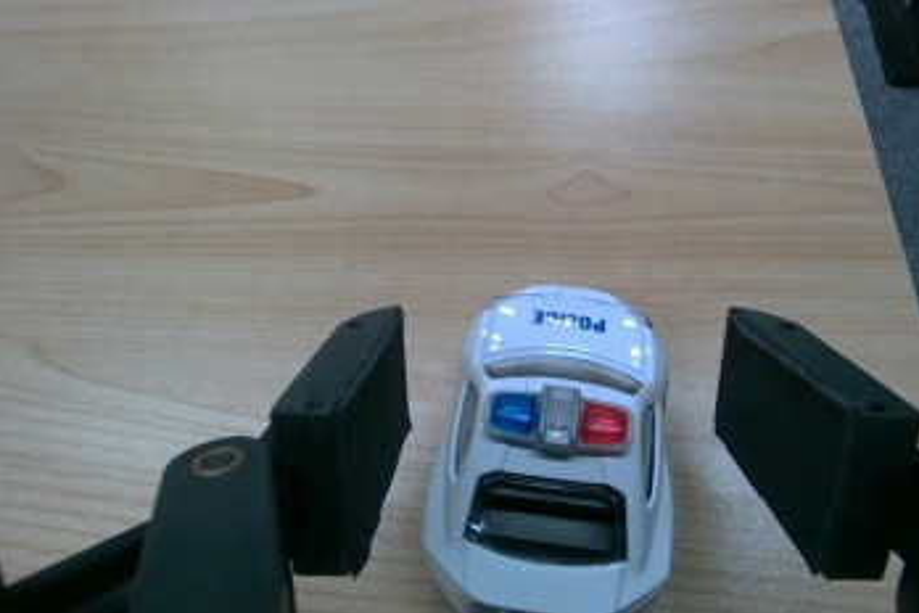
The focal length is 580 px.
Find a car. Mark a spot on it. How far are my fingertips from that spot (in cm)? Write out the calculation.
Where the fingertips would meet: at (559, 349), depth ≈ 11.2 cm
Car: at (547, 532), depth ≈ 8.7 cm
Forward = object depth − fingertip depth = 8.7 − 11.2 = -2.5 cm
Right of the fingertips ≈ -0.4 cm
Down from the fingertips ≈ 2.6 cm
Distance = √(forward² + right² + down²) = √((-2.5)² + (-0.4)² + 2.6²) = 3.6 cm
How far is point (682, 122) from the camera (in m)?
0.163
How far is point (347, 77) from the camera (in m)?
0.176
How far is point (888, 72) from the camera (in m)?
1.030
